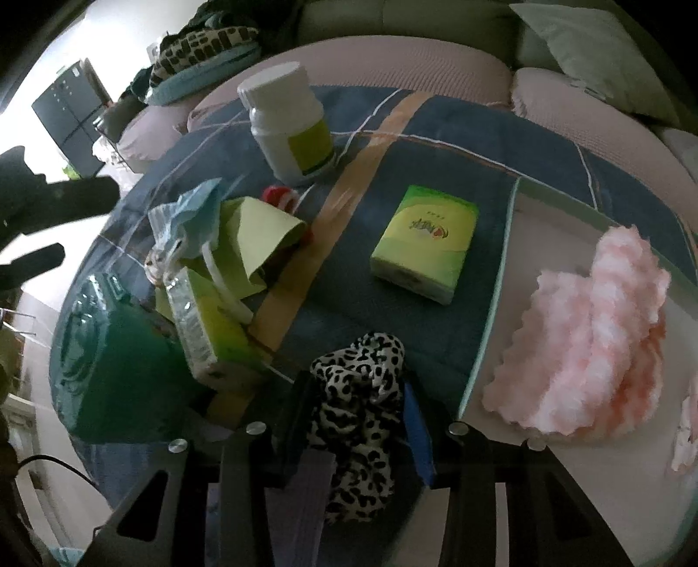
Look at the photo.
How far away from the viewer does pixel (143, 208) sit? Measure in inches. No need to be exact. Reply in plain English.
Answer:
In camera coordinates, pixel (143, 208) has a depth of 9 in.
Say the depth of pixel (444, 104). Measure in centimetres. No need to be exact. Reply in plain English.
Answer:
From where the picture was taken, pixel (444, 104) is about 22 cm away.
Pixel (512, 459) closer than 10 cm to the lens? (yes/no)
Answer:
Yes
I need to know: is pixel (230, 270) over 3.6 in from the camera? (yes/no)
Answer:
Yes
